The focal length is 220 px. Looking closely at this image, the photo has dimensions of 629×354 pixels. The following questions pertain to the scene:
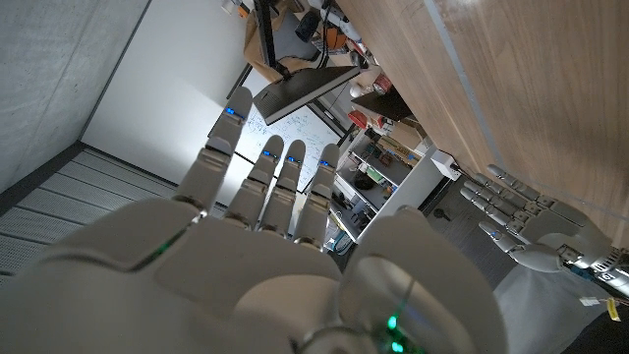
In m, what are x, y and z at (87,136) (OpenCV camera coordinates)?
(-1.890, -0.362, 1.855)

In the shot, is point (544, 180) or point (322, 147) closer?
point (544, 180)

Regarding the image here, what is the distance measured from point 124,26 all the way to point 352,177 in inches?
92.26

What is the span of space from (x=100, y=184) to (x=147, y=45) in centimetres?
107.9

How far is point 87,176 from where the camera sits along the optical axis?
1.642 m

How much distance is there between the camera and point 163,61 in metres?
1.841

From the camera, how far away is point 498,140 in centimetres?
55.6

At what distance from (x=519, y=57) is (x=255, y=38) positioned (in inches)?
67.14

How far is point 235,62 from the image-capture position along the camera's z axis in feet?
6.619

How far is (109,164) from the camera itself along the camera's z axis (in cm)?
187.9

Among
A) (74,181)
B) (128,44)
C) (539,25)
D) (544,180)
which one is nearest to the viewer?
(539,25)

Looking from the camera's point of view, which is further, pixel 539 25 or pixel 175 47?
pixel 175 47

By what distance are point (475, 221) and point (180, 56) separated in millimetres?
2810

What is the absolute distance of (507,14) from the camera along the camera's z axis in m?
0.298

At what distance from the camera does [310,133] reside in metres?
2.275

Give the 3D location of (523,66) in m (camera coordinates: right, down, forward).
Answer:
(0.336, -0.169, 0.344)

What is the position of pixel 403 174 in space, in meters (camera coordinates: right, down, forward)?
(0.965, -0.074, 2.255)

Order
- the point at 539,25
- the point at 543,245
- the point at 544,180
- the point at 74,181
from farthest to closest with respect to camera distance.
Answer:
the point at 74,181 → the point at 544,180 → the point at 543,245 → the point at 539,25

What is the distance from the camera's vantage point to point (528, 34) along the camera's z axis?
0.990 ft

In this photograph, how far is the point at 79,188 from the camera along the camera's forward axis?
1.526 metres

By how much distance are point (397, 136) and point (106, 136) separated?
260.5cm

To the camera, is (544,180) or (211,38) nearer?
(544,180)

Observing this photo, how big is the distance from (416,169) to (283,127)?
1281mm
